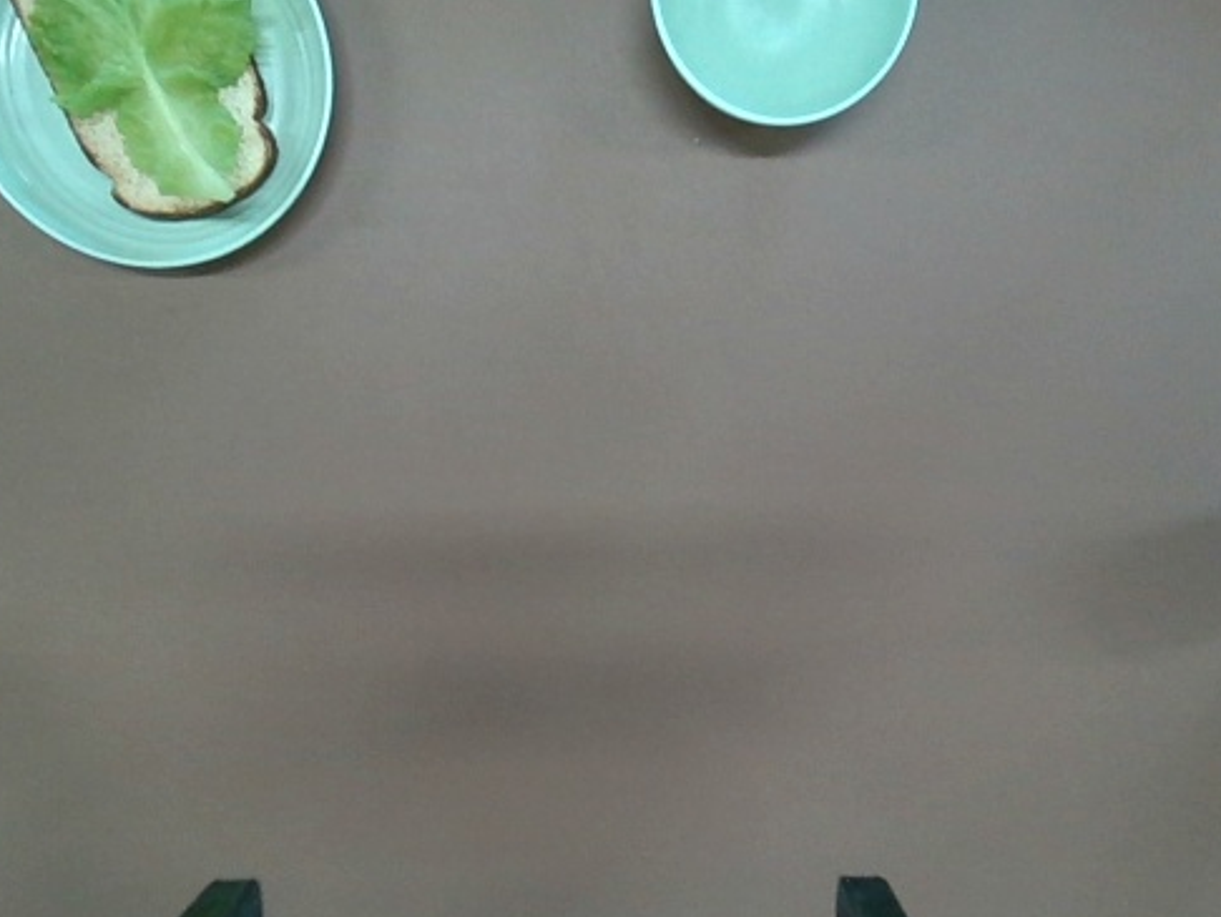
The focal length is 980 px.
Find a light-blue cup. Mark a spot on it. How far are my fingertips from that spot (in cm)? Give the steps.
Where the fingertips would meet: pixel (552, 899), depth ≈ 16.4 cm
Light-blue cup: pixel (787, 16), depth ≈ 51.6 cm
Forward = object depth - fingertip depth = 51.6 - 16.4 = 35.2 cm
Right of the fingertips ≈ 10.3 cm
Down from the fingertips ≈ -33.7 cm
Distance = sqrt(forward^2 + right^2 + down^2) = sqrt(35.2^2 + 10.3^2 + (-33.7)^2) = 49.8 cm
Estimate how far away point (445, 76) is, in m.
0.530
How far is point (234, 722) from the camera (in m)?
0.604
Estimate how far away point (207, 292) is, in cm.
55.0
